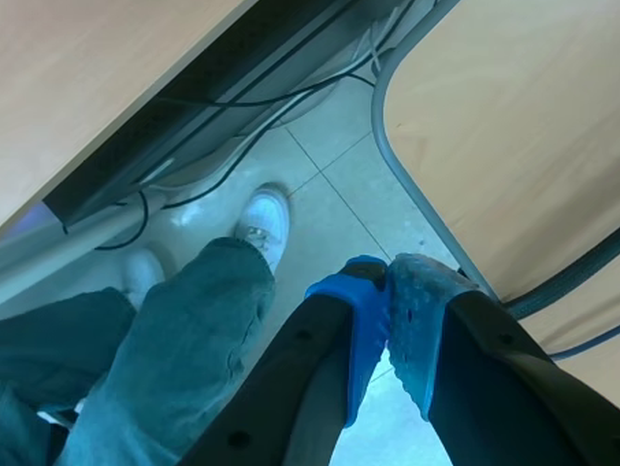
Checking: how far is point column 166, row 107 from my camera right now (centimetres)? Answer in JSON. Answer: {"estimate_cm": 54.9}
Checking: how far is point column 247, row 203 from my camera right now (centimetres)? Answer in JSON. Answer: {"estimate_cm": 115.4}
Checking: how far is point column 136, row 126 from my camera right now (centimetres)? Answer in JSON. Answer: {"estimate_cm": 55.6}
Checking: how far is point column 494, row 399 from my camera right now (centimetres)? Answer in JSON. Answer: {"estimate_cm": 8.2}
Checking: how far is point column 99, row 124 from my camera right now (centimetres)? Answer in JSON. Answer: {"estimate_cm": 38.9}
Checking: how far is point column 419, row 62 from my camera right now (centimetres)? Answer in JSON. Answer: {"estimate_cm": 33.4}
